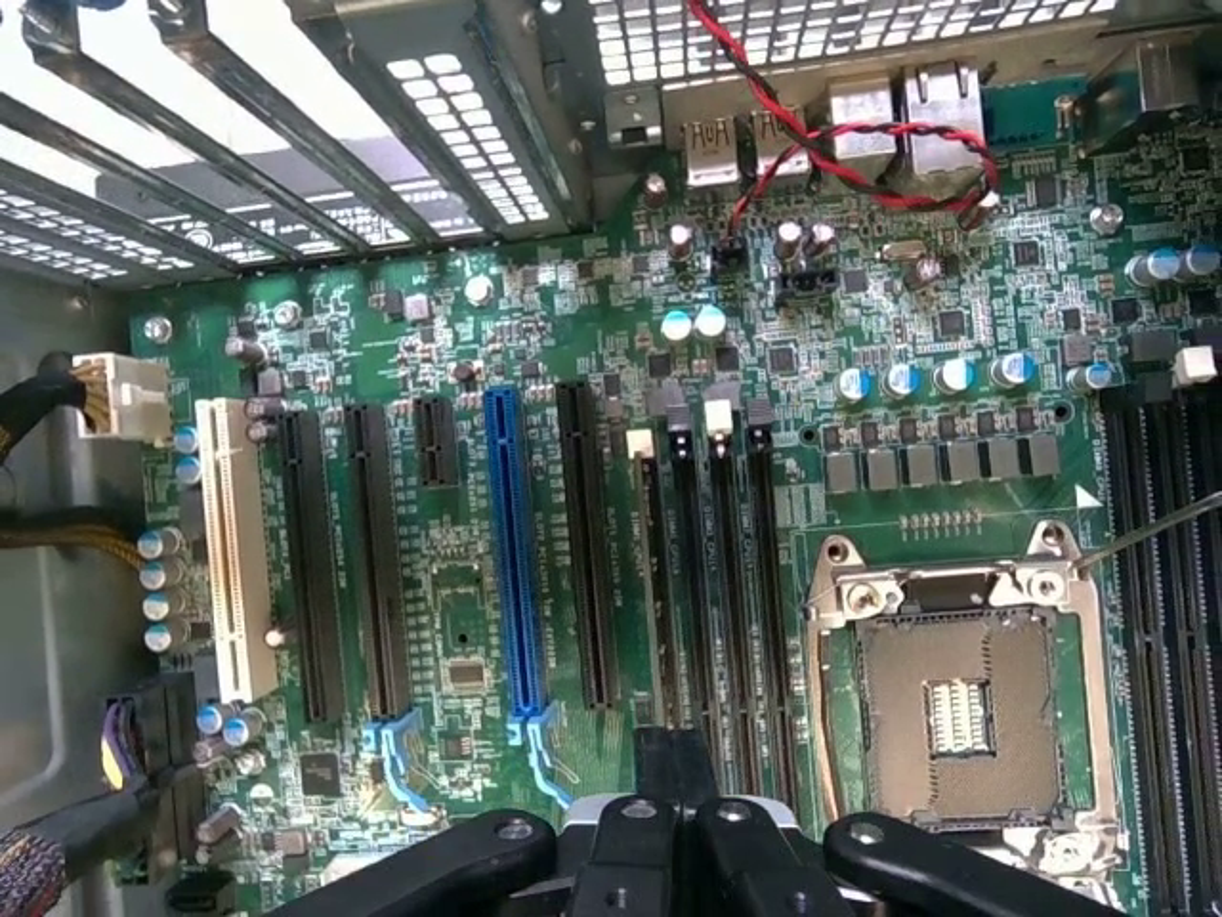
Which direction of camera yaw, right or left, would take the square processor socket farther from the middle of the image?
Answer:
left
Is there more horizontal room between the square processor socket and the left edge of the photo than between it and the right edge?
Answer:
yes
